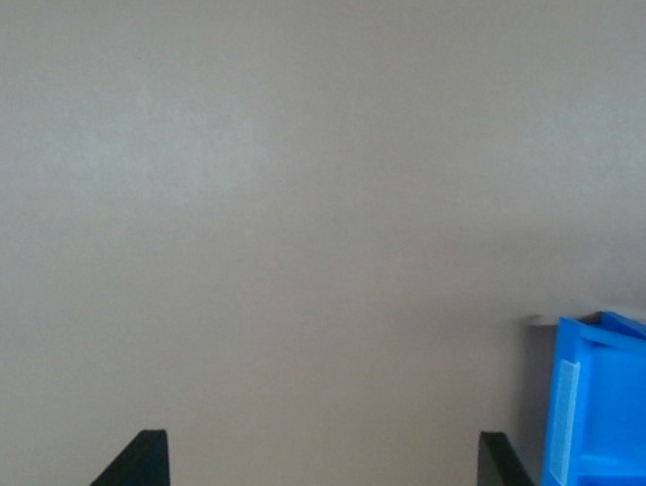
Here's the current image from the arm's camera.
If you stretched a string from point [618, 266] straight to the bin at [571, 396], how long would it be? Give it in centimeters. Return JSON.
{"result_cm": 17.4}
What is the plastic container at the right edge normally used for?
It is normally used for holding or storing small items.
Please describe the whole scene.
A mostly empty, plain greyish-beige surface fills the view. A blue plastic bin is partly visible at the lower right, with a pale strip on its side. Two dark gripper fingers poke in at the bottom edge.
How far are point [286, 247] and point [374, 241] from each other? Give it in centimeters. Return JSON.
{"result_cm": 10.7}
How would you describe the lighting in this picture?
Dim and soft, with faint glare
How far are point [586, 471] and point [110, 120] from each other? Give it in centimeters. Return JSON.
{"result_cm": 73.5}
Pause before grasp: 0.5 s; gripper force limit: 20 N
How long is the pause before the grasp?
The pause before the grasp is 0.5 s.
